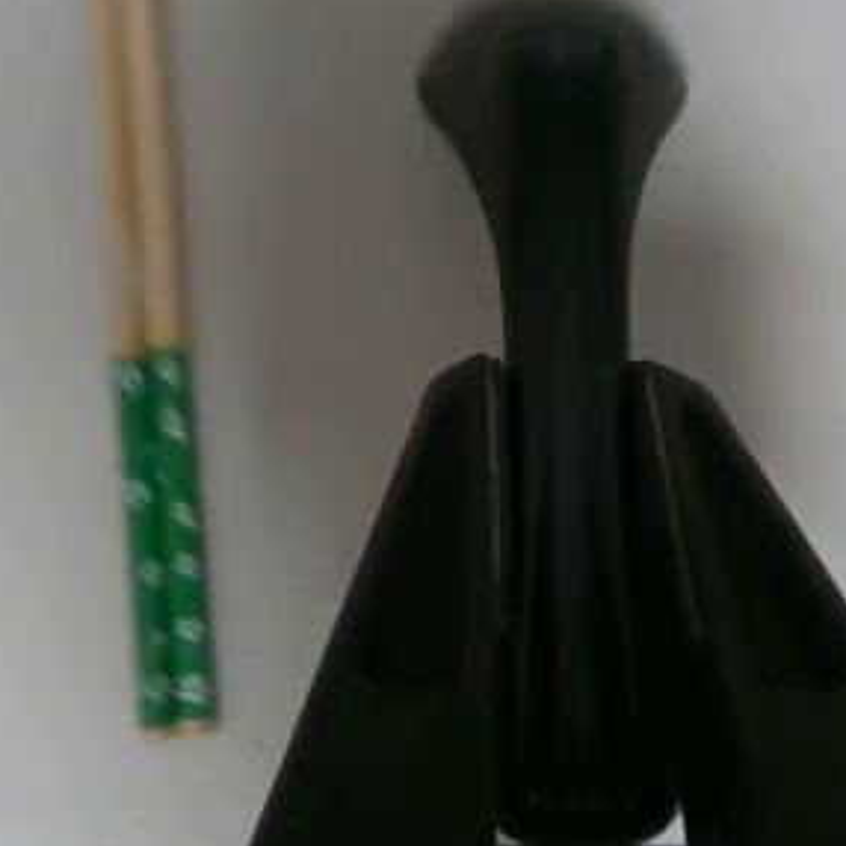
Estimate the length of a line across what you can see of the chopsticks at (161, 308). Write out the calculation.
Actual size ~ 1.6 cm
Endpoints: (115, 312), (188, 306)
Apparent size = sqrt((188 - 115)**2 + (312 - 306)**2) = 73 px
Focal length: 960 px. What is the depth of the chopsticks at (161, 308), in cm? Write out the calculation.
Depth = focal length * actual size / apparent size = 960 * 1.6 / 73 = 21.0 cm
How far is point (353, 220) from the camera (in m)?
0.203
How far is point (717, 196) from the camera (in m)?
0.194
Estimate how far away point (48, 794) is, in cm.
21.3
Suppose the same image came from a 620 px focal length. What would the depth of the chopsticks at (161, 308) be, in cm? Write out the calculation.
Depth = focal length * actual size / apparent size = 620 * 1.6 / 73 = 13.6 cm
